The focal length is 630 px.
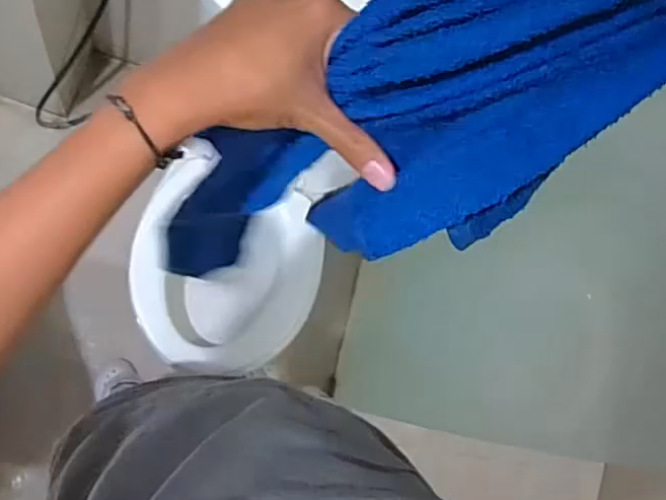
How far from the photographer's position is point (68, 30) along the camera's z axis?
125.5 centimetres

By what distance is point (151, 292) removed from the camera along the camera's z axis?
1.112m

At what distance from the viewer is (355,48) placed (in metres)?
0.312

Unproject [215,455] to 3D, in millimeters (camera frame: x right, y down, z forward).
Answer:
(-72, 131, 375)

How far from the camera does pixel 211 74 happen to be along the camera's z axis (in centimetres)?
29.7

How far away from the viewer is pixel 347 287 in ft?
5.340

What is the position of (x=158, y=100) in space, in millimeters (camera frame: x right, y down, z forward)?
(-86, -72, 293)

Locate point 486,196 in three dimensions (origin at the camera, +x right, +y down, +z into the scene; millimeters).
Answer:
(80, -27, 320)

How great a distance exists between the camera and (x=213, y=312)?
4.040ft

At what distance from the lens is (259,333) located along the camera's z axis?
120.7 cm

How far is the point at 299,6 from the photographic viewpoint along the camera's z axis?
313mm

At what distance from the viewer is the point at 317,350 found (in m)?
1.622
